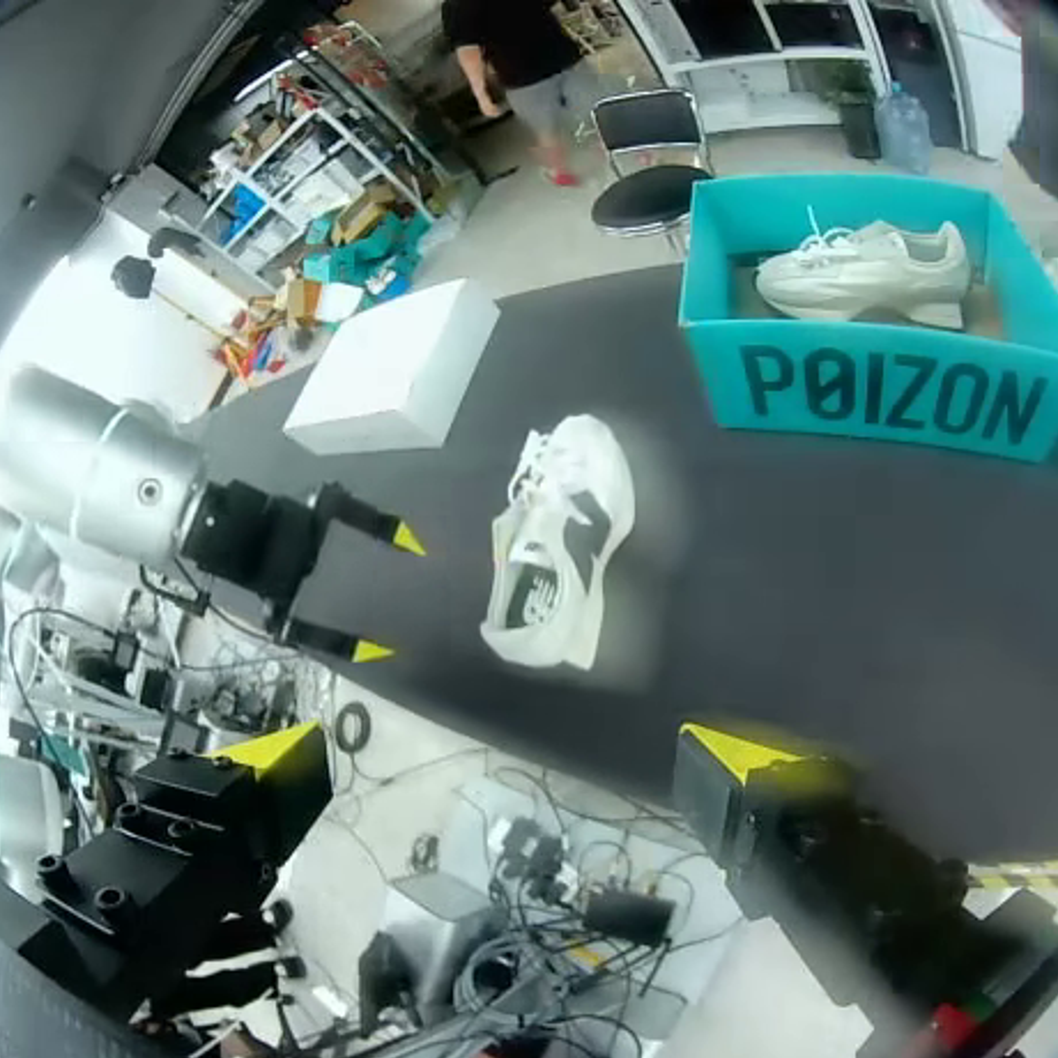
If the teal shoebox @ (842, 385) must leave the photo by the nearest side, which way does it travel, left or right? Right.
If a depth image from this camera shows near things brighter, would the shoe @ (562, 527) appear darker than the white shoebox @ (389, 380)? No.
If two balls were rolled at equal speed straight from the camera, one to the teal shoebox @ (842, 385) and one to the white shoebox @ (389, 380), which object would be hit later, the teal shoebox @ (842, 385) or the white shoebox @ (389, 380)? The white shoebox.
